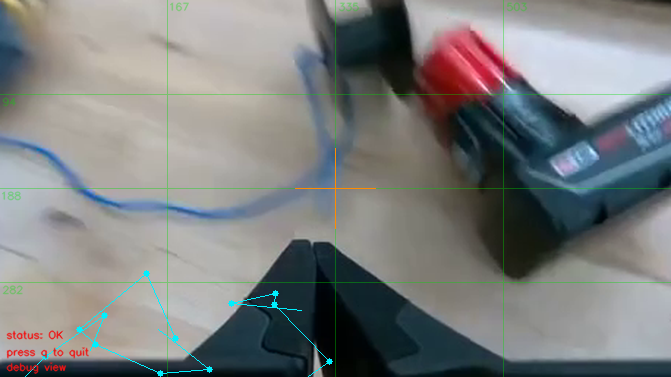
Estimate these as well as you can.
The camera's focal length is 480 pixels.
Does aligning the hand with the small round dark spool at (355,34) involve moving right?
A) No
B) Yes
B)
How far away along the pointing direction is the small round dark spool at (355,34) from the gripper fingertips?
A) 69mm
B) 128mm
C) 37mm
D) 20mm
B)
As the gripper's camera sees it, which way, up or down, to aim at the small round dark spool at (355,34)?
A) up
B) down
A)
